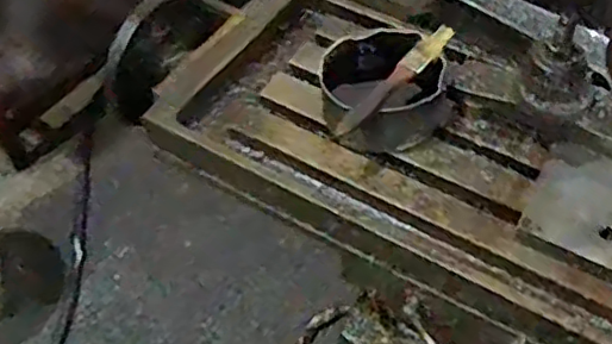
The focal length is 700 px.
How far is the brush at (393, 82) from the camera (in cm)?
59.1
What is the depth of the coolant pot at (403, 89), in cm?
61.2
